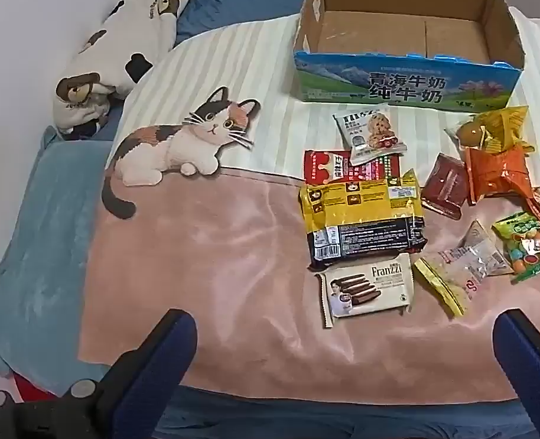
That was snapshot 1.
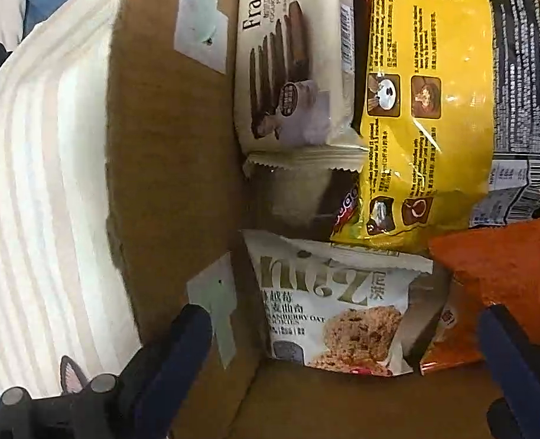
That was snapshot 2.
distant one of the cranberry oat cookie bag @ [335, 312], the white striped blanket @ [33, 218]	the white striped blanket
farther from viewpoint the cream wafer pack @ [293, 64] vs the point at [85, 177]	the point at [85, 177]
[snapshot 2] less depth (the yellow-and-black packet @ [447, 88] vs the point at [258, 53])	the yellow-and-black packet @ [447, 88]
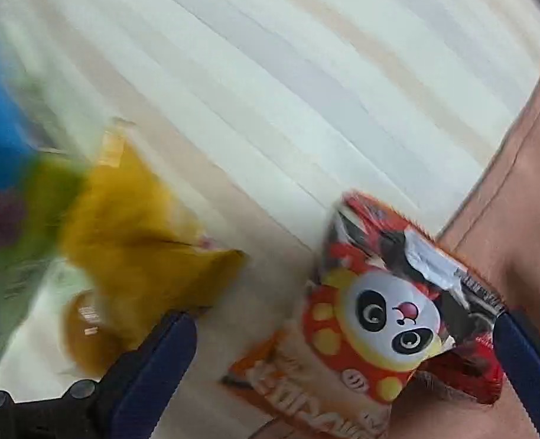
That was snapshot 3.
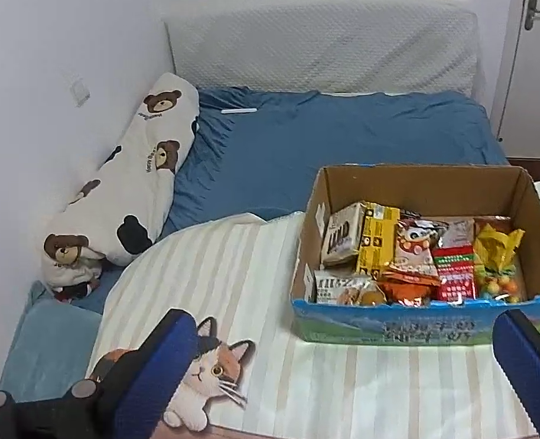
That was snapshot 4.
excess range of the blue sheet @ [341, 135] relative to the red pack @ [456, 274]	943 mm
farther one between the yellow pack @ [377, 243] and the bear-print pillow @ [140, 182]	the bear-print pillow
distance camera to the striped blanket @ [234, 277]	539 mm
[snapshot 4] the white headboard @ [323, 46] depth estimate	1551 mm
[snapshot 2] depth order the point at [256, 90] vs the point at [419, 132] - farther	the point at [256, 90]
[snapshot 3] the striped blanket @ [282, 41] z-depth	149 mm
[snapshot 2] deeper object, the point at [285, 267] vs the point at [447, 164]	the point at [285, 267]
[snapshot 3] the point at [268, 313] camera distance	151 mm
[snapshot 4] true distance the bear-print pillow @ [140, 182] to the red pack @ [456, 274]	1062 mm
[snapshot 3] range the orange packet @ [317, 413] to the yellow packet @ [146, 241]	101 mm
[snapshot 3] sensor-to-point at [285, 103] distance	148 mm
